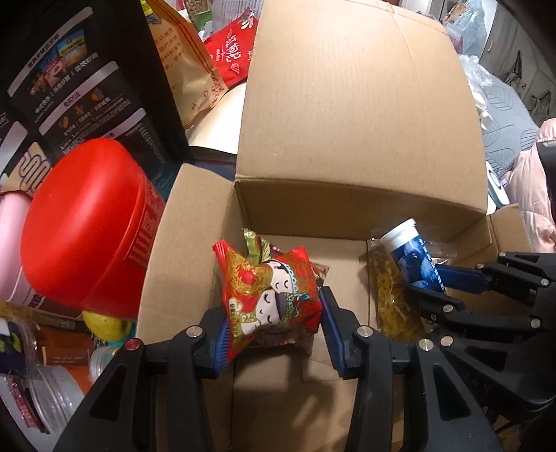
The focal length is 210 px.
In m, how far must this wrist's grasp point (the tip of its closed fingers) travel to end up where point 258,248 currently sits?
0.035

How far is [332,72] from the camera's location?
121 mm

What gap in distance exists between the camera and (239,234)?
15.2cm

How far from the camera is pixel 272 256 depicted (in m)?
0.145

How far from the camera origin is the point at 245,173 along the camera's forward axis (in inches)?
5.22

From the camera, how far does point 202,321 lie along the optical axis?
84mm

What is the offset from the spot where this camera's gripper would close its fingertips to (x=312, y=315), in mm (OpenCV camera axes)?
(18, 6, -29)

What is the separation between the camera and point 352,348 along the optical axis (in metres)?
0.071

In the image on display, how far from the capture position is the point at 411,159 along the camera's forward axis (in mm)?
125

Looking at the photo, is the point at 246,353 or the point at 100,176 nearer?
the point at 100,176

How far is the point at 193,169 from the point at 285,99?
7.9cm

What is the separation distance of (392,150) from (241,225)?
0.124 meters

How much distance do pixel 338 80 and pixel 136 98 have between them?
0.482 feet

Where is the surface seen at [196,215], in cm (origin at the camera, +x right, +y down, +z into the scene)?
(-4.2, -1.0, 10.6)

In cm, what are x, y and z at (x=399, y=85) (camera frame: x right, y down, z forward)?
(9.8, -11.9, 11.7)

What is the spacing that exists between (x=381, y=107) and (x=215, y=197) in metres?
0.132

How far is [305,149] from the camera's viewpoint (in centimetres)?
12.9

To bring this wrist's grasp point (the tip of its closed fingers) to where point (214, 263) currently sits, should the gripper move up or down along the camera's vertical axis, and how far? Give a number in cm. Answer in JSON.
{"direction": "up", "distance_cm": 1.9}

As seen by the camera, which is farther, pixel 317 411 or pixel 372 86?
pixel 317 411

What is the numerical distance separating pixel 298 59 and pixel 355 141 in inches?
3.11

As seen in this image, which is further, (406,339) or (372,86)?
(406,339)

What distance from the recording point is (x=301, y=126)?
0.127 m

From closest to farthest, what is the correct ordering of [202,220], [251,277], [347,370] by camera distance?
[347,370] → [251,277] → [202,220]

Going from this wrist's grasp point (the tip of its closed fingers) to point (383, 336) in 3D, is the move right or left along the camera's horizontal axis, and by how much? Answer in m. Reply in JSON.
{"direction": "right", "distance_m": 0.042}

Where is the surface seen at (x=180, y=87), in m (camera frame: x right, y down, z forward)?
(-0.085, -0.130, 0.141)

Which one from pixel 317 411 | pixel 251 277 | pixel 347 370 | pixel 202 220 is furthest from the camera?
pixel 317 411

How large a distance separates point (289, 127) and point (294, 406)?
0.223 metres
